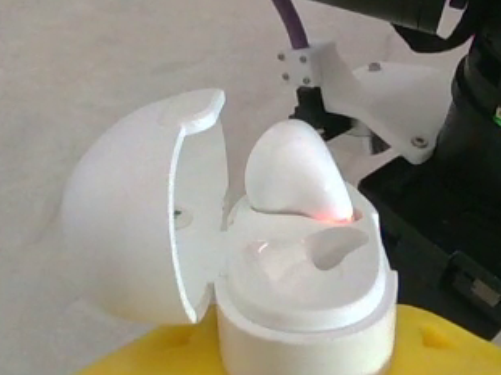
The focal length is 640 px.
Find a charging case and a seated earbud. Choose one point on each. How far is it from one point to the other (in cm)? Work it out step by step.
Charging case: at (295, 329), depth ≈ 6.5 cm
Seated earbud: at (287, 177), depth ≈ 8.4 cm
Difference across the image ≈ 1.4 cm
Depth difference = 8.4 − 6.5 = 1.9 cm
Distance = √(difference across the image² + depth difference²) = √(1.4² + 1.9²) = 2.4 cm
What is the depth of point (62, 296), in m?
0.312
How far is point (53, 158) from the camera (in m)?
0.382
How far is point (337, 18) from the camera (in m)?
0.533
